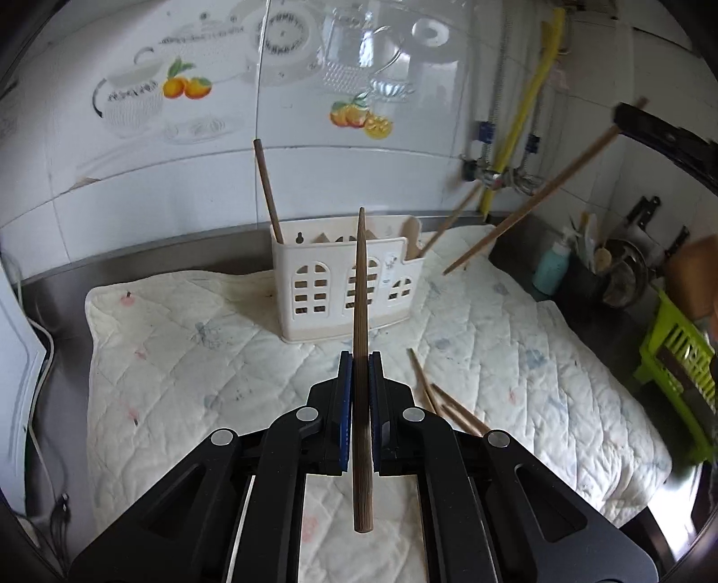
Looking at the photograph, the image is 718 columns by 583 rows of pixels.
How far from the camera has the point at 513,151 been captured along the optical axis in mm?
458

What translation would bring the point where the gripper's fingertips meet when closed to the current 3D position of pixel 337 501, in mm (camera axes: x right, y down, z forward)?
(-22, 155, 65)

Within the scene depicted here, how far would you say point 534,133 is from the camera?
424 mm

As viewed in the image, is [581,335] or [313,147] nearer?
[313,147]

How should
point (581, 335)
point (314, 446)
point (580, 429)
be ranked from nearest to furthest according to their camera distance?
point (314, 446) → point (580, 429) → point (581, 335)

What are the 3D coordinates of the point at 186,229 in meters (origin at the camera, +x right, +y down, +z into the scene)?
(-0.246, -0.086, 0.325)

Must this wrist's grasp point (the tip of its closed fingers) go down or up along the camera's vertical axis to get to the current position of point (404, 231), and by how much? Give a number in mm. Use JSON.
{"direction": "up", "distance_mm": 118}

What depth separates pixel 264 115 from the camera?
0.284 metres

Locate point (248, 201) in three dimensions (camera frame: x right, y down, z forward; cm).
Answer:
(-15.7, -12.4, 34.7)

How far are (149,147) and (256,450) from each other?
366 millimetres

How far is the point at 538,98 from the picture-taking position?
37.8cm

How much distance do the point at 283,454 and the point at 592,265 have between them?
2.142 ft

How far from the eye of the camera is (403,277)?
356mm

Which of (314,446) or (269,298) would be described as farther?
(269,298)

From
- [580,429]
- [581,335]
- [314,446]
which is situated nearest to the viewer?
[314,446]

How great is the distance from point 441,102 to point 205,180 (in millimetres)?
381

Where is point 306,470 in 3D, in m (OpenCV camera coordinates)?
(-0.016, 0.051, 0.065)

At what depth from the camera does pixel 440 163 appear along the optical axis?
17.32 inches

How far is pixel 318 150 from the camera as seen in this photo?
347 millimetres

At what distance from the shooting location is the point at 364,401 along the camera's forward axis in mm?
104

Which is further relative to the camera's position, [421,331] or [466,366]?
[421,331]

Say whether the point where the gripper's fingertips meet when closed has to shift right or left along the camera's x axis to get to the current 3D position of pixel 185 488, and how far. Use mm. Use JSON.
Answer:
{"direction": "left", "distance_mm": 44}

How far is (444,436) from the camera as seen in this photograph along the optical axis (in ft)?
0.224

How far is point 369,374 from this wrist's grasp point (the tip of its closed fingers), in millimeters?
26

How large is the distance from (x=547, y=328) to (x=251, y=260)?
1.673ft

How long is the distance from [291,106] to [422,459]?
37.9cm

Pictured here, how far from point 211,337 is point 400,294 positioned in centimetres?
26.5
